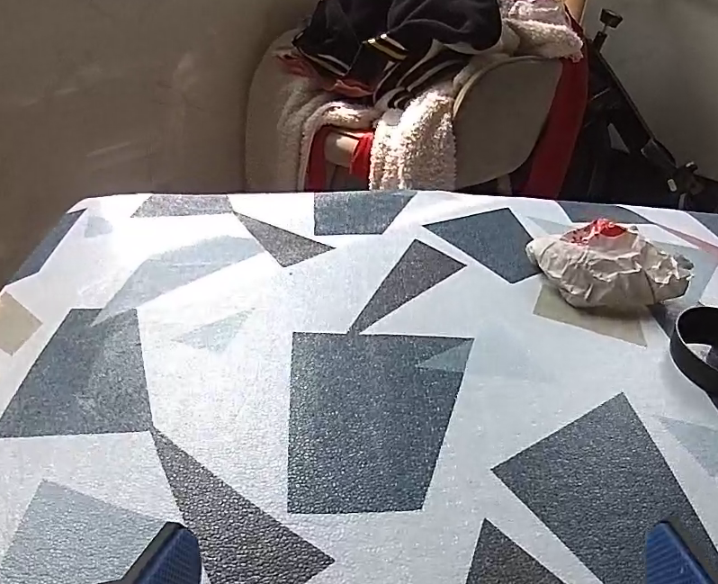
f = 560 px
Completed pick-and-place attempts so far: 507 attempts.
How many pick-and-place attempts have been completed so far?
A total of 507 attempts have been completed so far.

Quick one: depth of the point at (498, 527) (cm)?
23 cm

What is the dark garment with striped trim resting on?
A chair draped with fleecy fabric.

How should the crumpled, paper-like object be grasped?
It should be gripped gently from both sides so that it is not crushed further or torn.

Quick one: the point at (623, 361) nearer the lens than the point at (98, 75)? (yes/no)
yes

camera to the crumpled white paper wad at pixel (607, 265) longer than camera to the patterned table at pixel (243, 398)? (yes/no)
yes

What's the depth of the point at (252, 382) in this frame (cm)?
32 cm

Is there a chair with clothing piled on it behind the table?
Yes, there is.

